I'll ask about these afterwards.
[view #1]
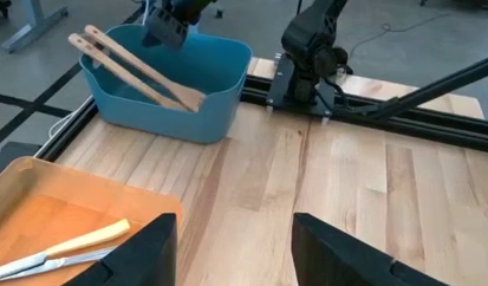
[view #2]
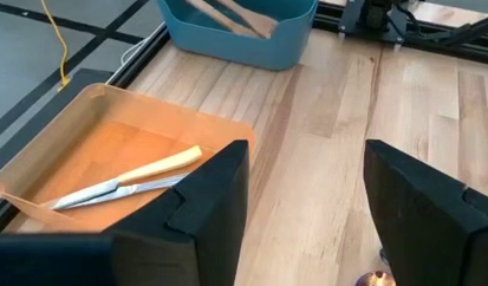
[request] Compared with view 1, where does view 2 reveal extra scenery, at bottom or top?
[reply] bottom
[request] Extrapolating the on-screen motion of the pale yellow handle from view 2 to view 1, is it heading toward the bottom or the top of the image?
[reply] the bottom
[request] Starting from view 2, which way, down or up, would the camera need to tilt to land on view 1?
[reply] up
